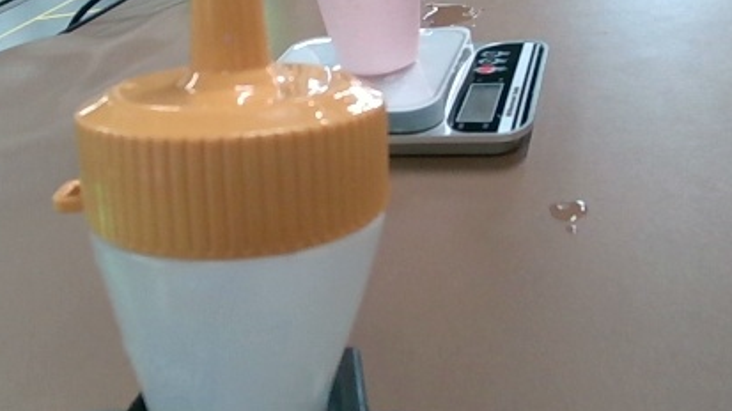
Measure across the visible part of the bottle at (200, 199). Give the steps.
True size ≈ 4.7 cm
Edges: (83, 176), (378, 236)
Size in pixels = √((378 − 83)² + (236 − 176)²) = 301 px
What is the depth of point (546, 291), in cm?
30.0
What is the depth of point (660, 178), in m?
0.356
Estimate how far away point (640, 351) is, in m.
0.261
